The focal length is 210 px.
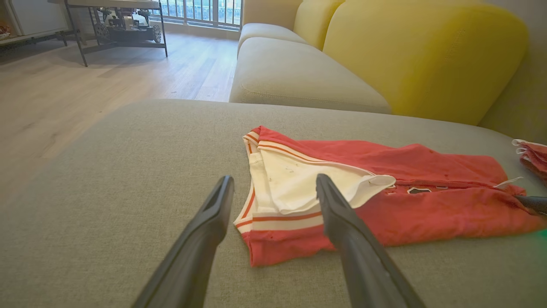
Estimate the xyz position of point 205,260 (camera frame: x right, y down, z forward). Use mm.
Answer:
(-23, 34, 71)

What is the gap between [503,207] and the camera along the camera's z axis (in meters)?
0.27

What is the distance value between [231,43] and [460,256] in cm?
350.2

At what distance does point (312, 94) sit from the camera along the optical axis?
2.205 ft

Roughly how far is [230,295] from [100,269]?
11.1 cm

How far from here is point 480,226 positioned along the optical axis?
230mm

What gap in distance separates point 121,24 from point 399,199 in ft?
10.30

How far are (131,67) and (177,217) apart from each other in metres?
2.00

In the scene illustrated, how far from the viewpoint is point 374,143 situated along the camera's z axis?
31.8 cm

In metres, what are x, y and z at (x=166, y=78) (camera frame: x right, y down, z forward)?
(-0.829, -0.661, 1.600)

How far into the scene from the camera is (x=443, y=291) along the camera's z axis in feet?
0.64

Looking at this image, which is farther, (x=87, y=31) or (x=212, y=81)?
(x=87, y=31)

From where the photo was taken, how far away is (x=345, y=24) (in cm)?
122.0

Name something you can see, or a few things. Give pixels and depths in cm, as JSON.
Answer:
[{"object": "beige seat", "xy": [295, 77], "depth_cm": 73.3}]

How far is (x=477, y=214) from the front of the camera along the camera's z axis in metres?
0.25

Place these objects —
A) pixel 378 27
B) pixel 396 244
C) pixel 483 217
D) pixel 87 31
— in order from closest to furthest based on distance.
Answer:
pixel 396 244 < pixel 483 217 < pixel 378 27 < pixel 87 31

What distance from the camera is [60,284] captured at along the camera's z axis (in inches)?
6.11

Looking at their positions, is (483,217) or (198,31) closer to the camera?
(483,217)
